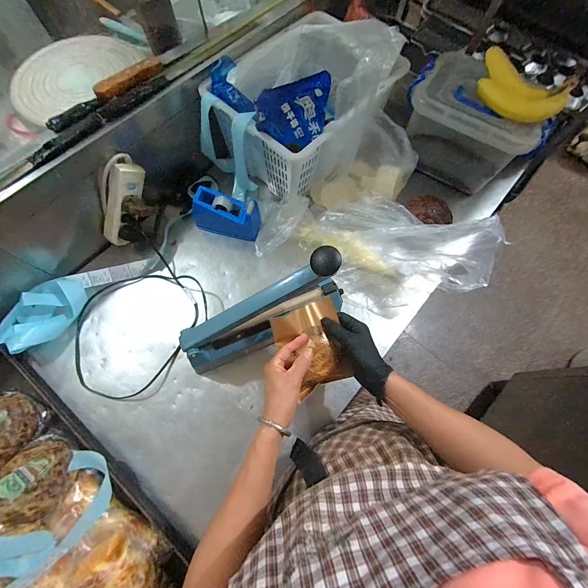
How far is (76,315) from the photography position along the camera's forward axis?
54.8 cm

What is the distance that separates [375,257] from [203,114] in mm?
443

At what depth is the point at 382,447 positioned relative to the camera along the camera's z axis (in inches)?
14.69

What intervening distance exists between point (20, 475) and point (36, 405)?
126 mm

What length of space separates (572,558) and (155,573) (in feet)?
1.606

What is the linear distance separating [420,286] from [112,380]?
0.647m

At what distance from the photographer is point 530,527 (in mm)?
197

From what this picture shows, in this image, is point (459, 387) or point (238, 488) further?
point (459, 387)

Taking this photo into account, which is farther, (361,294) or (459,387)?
(459,387)

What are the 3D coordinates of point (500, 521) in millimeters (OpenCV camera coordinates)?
(147, 161, 199)

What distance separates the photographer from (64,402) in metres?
0.513

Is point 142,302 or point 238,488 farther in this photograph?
point 142,302

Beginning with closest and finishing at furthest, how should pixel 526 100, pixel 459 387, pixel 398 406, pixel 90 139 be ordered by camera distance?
1. pixel 398 406
2. pixel 90 139
3. pixel 526 100
4. pixel 459 387

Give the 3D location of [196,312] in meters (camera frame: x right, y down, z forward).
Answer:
(-0.200, 0.037, 0.575)

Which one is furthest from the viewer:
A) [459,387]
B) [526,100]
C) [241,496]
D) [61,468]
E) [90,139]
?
[459,387]

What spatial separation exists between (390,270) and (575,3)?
776 mm

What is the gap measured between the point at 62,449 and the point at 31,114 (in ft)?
2.151

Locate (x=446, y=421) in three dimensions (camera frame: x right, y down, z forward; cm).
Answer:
(19.3, 16.2, 35.5)

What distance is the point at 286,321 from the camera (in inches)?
16.84

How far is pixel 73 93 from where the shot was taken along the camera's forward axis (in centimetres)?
60.1

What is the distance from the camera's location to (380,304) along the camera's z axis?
1.912 ft

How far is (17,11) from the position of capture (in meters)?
1.282

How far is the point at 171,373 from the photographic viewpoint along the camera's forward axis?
0.536m
